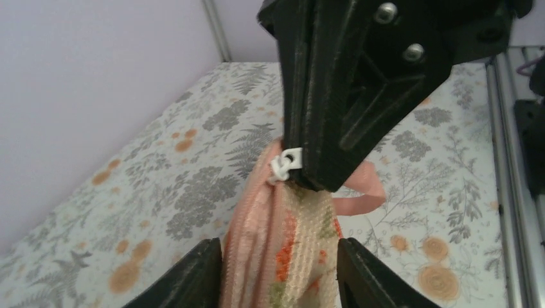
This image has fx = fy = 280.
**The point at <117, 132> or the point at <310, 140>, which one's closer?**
the point at <310, 140>

